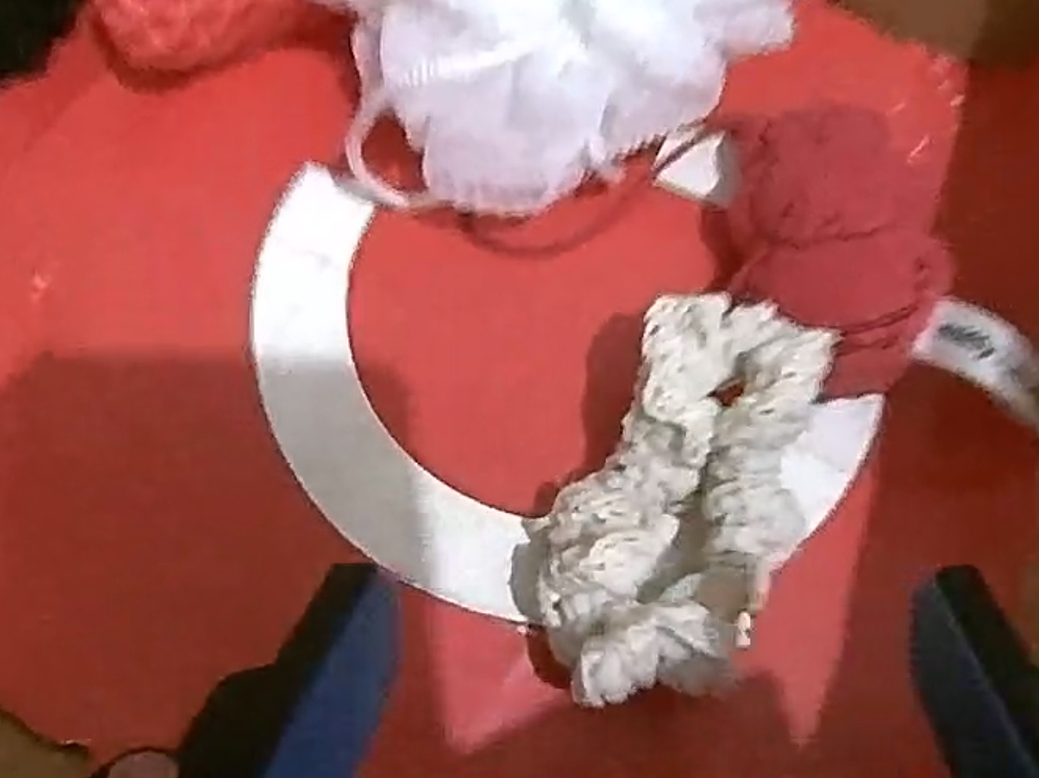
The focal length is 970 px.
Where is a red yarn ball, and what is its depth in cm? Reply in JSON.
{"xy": [838, 245], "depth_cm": 18.9}
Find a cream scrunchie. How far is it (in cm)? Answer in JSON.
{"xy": [681, 504], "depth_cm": 16.6}
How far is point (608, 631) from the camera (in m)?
0.149
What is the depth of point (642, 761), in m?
0.161
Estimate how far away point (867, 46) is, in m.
0.260
